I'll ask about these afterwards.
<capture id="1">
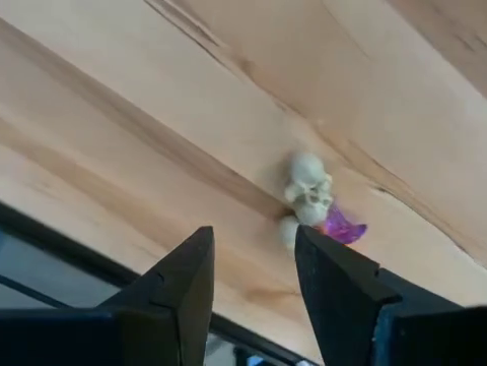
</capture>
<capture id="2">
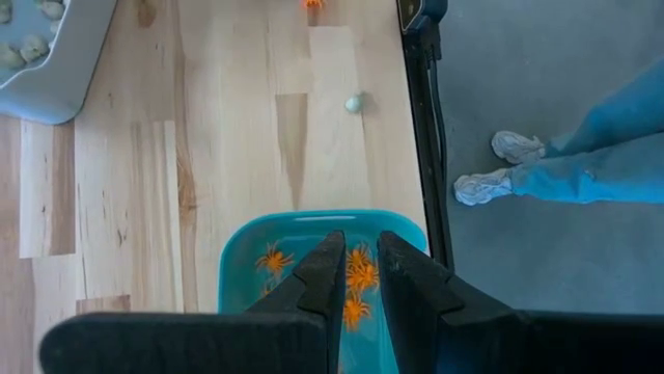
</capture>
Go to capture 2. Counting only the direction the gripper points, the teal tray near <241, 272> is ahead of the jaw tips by 12.8 cm.
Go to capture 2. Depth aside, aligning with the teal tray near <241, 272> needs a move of 8.3 cm left and 9.5 cm down.
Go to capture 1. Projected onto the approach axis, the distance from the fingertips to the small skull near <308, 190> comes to 4.8 cm.
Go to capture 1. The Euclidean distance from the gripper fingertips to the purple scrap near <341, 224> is 7.2 cm.
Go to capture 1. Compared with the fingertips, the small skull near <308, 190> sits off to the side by 2.7 cm right.
